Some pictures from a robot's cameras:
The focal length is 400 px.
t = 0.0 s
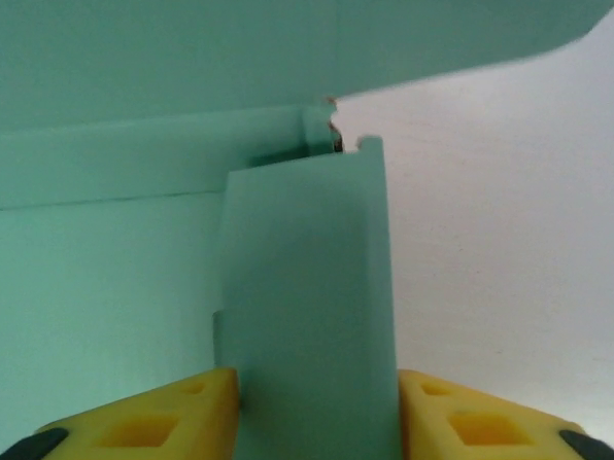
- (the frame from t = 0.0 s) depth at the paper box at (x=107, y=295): 119 millimetres
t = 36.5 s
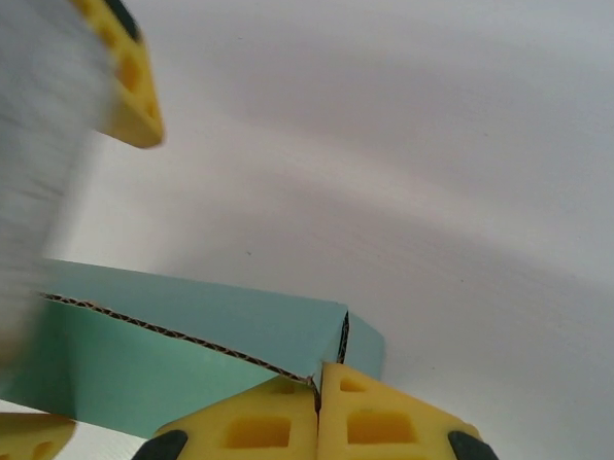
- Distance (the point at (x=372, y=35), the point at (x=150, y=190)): 188 millimetres
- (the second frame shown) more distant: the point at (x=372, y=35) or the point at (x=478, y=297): the point at (x=372, y=35)
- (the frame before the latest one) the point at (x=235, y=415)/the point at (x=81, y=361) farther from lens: the point at (x=81, y=361)
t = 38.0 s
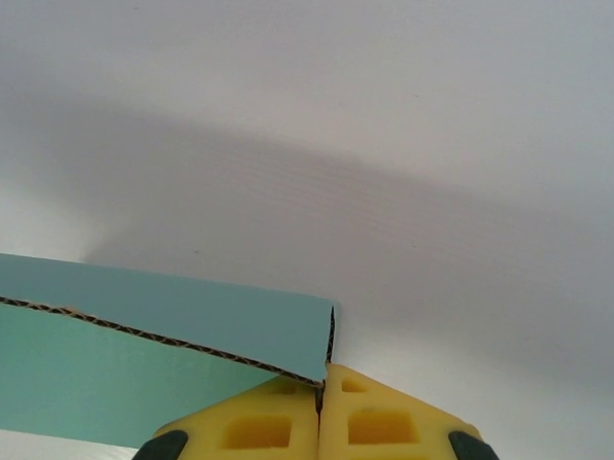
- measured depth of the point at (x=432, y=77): 231 millimetres
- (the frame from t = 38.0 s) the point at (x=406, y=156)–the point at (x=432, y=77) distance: 52 millimetres
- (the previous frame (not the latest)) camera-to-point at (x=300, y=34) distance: 299 millimetres
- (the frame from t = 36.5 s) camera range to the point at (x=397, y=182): 231 millimetres
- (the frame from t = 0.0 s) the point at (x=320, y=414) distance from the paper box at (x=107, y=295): 74 millimetres
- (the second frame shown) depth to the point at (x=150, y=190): 275 millimetres
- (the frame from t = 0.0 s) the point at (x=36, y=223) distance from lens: 120 millimetres
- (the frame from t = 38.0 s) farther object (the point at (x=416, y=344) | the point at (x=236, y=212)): the point at (x=236, y=212)
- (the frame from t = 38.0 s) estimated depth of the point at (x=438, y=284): 201 millimetres
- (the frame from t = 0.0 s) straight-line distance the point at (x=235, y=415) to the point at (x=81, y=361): 59 millimetres
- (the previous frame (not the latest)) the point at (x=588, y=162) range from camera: 208 millimetres
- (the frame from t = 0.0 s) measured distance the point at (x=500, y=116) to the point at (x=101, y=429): 121 millimetres
